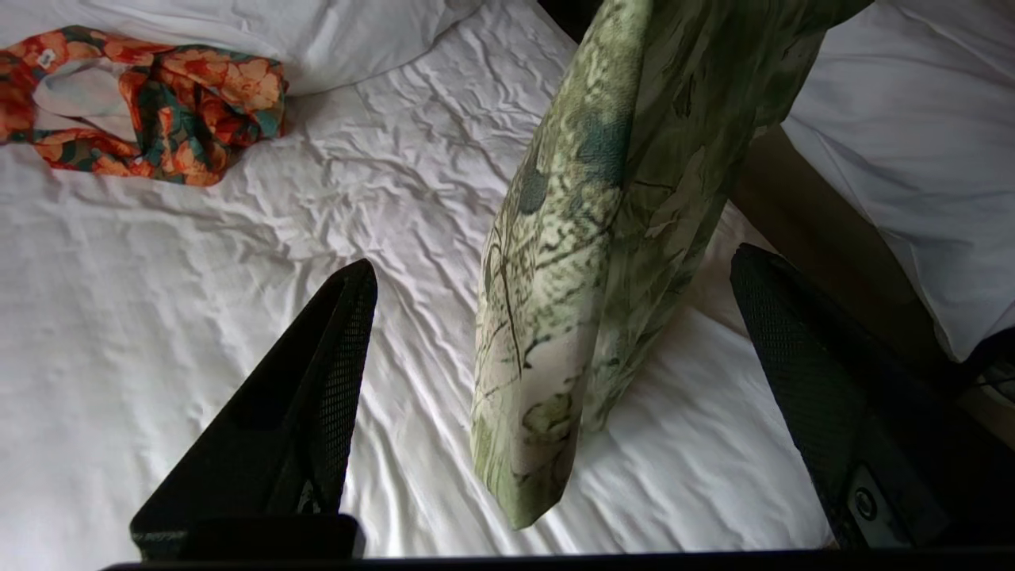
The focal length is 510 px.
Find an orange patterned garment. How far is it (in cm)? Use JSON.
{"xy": [202, 92], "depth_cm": 78.8}
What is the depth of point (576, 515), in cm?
60.7
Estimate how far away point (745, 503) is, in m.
0.624
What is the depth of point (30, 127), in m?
0.806
